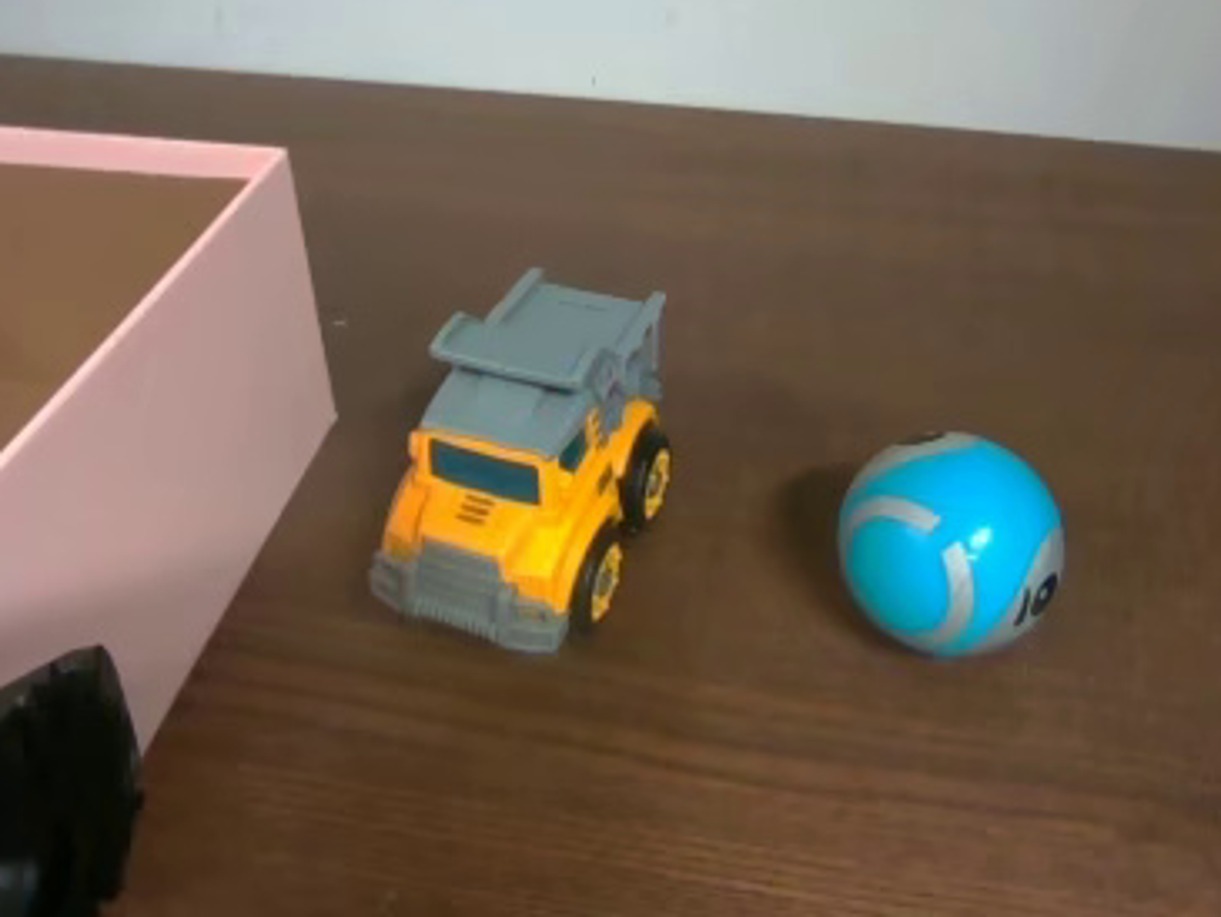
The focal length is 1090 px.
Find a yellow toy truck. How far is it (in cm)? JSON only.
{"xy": [543, 453], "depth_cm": 27.5}
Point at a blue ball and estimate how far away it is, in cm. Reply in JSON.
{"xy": [951, 547], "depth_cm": 27.2}
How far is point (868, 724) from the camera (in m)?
0.28
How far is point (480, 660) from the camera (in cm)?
29.8
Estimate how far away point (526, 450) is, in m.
0.28
